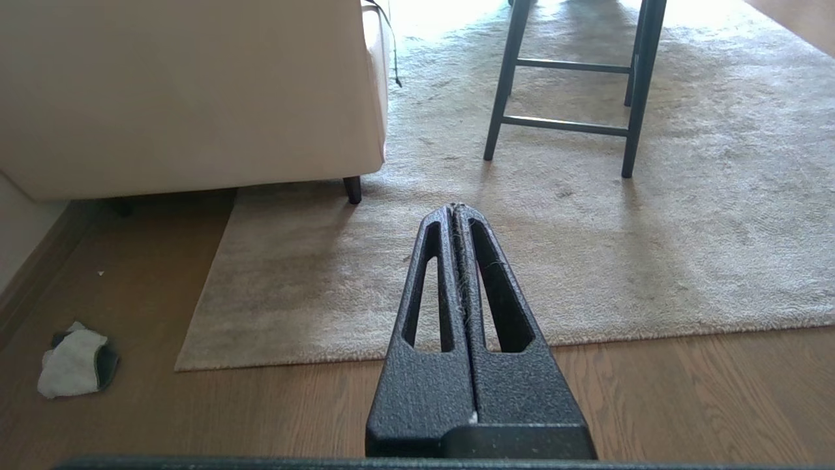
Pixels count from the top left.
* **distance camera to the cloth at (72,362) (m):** 0.816
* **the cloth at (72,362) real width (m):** 0.144
